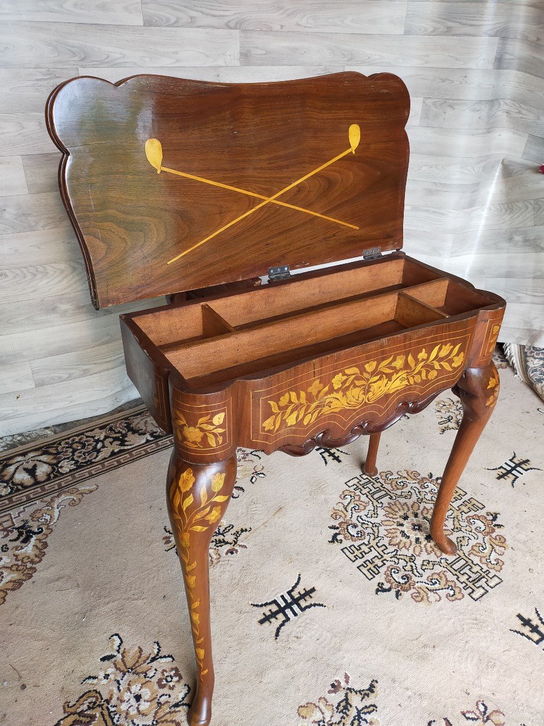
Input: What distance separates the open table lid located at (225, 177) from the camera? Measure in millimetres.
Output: 1723mm
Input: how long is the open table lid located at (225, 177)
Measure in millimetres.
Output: 710mm
